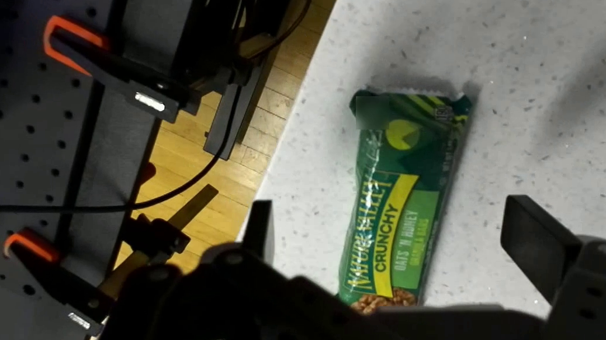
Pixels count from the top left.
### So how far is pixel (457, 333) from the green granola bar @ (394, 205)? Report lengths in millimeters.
Roughly 103 mm.

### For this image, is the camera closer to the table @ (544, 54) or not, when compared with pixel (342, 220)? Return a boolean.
True

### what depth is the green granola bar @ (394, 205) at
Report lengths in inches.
Roughly 7.4 in.

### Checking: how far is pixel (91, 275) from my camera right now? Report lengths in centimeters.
Roughly 37.9 cm.

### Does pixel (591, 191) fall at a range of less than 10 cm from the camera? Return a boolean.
False

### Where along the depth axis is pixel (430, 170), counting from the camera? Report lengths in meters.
Roughly 0.181 m.

